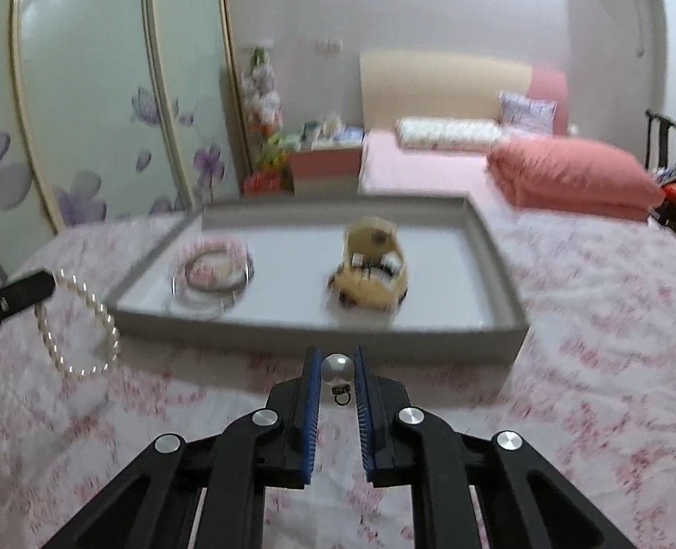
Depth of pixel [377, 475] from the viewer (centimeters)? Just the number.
6.4
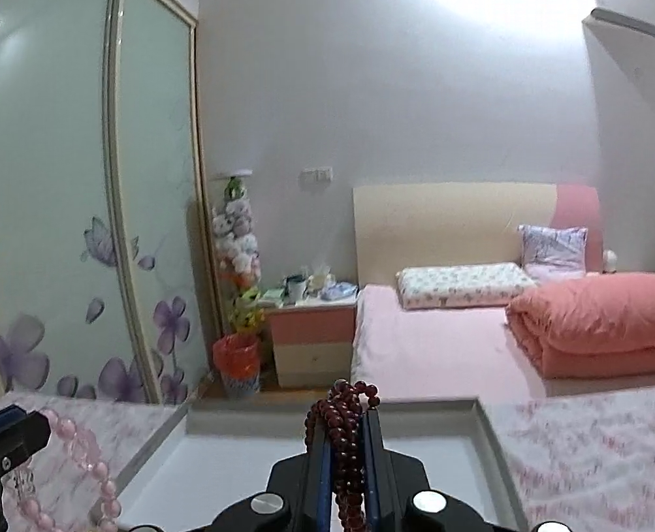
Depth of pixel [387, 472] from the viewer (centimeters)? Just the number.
8.5
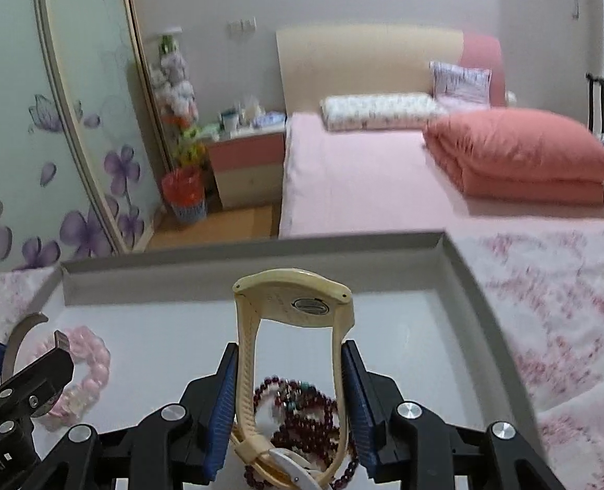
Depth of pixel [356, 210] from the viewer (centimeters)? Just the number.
92.4
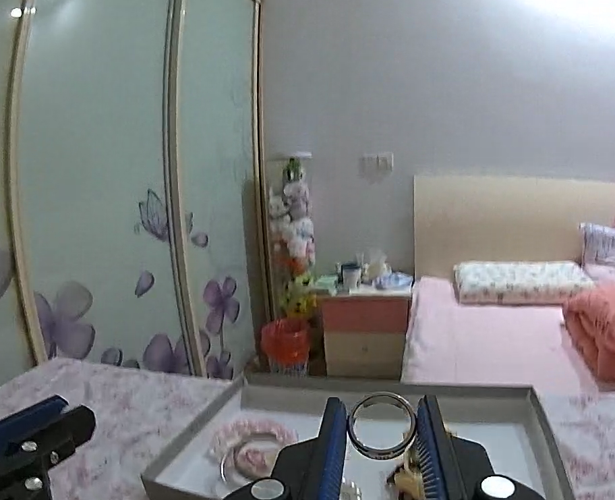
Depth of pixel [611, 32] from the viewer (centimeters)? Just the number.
172.4
